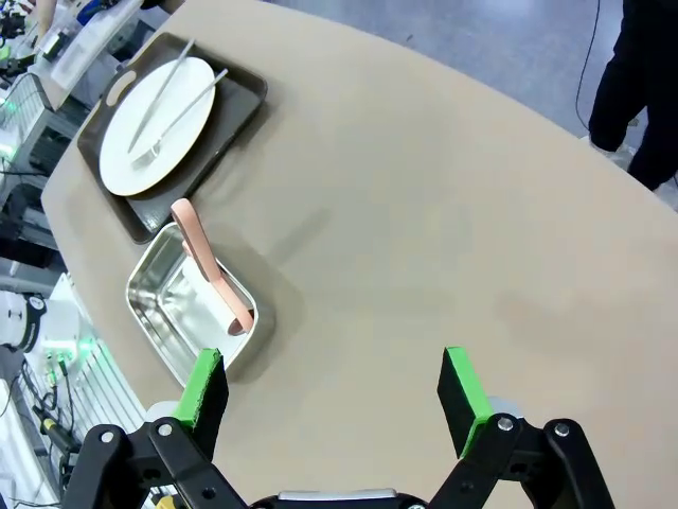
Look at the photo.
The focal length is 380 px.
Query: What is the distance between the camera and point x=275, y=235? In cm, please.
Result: 44.1 cm
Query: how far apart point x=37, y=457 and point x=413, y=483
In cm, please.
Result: 94.9 cm
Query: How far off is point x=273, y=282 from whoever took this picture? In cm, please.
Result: 42.8 cm
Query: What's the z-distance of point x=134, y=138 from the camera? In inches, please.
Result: 22.2 in
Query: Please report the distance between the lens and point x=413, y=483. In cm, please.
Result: 32.8 cm
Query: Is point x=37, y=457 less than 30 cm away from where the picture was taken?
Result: no
